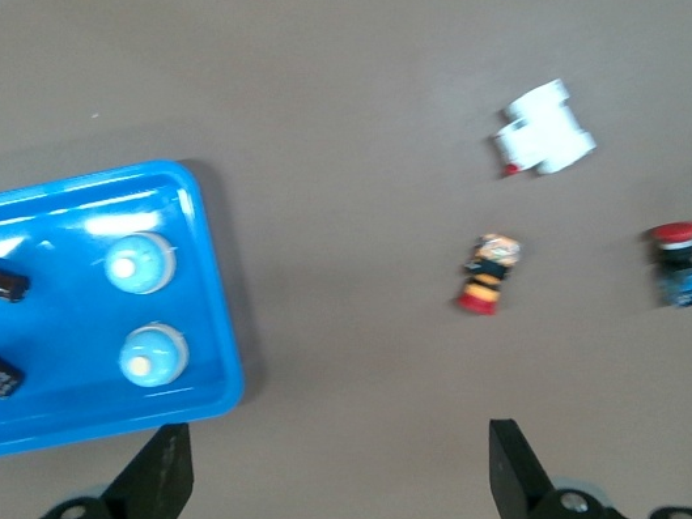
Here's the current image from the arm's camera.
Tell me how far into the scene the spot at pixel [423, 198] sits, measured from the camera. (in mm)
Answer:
Approximately 509 mm.
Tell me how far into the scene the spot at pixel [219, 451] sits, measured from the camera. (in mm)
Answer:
Approximately 566 mm.
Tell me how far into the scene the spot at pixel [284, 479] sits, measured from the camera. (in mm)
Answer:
Approximately 564 mm.
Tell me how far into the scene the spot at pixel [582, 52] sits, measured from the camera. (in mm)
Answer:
Approximately 475 mm.
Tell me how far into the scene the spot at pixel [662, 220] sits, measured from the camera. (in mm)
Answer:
Approximately 491 mm.
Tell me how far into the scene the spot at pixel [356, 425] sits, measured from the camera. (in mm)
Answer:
Approximately 549 mm.
